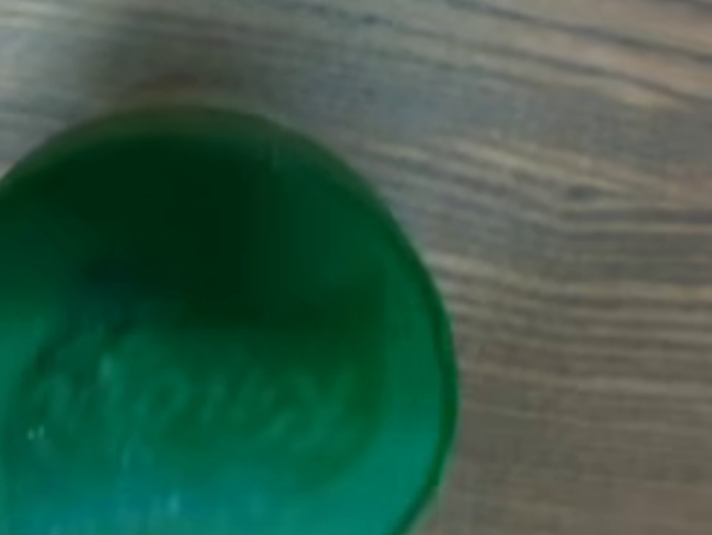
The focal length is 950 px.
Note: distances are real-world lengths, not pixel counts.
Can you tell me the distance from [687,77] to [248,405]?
0.13 metres

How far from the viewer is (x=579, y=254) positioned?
20.2cm

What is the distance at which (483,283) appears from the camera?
20.0 cm

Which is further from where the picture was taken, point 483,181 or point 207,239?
point 483,181

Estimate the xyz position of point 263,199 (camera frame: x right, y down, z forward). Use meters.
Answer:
(-0.011, -0.008, 0.106)

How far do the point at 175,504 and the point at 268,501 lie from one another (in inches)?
0.44

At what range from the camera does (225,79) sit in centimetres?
18.2

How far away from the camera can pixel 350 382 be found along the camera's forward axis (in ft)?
0.37

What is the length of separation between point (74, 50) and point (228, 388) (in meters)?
0.10

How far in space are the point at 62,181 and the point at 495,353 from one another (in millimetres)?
123

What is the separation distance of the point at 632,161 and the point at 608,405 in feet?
0.17

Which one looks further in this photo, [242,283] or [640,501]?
[640,501]

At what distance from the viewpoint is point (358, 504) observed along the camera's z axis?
116 mm

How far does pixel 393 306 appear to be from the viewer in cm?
11.1

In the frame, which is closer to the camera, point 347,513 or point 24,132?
point 347,513

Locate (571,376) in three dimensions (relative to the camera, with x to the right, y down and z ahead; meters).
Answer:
(0.044, 0.023, 0.208)

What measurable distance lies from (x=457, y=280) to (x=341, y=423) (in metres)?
0.09

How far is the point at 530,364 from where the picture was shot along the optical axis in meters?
0.21

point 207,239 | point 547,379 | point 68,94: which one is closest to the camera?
point 207,239

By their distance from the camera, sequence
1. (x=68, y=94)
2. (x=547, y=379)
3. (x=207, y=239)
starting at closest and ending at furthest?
(x=207, y=239) → (x=68, y=94) → (x=547, y=379)

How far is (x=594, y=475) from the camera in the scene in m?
0.21

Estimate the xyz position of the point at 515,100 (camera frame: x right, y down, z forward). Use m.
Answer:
(0.030, -0.033, 0.192)

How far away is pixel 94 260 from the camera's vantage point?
104 millimetres
